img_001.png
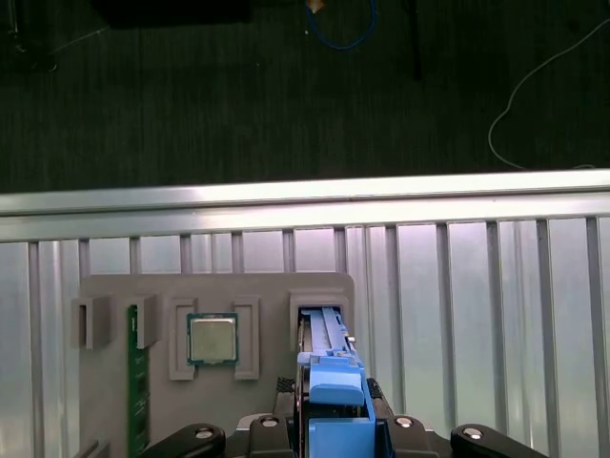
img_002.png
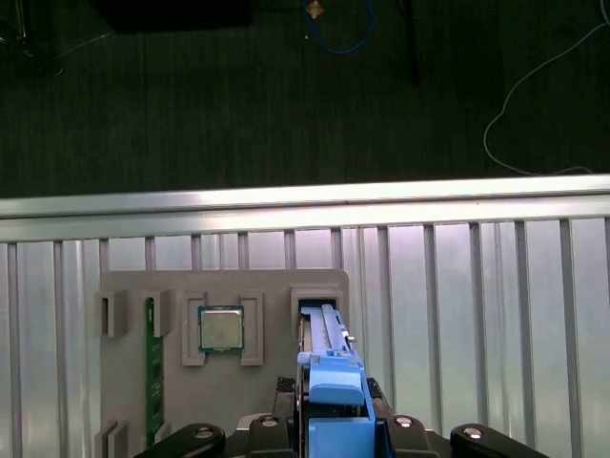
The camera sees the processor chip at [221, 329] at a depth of 0.30m.
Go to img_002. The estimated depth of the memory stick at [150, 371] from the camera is 0.29m.
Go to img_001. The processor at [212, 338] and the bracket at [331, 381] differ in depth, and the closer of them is the bracket.
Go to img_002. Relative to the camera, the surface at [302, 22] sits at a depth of 1.15m.
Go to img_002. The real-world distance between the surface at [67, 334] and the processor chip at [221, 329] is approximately 0.14m.
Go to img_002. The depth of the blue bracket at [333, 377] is 0.13m.
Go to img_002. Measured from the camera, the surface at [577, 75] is 1.17m away.
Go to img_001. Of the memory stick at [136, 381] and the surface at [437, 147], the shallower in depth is the memory stick at [136, 381].
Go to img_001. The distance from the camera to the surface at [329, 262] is 0.29m.
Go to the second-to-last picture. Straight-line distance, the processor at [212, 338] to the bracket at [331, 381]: 0.16m.
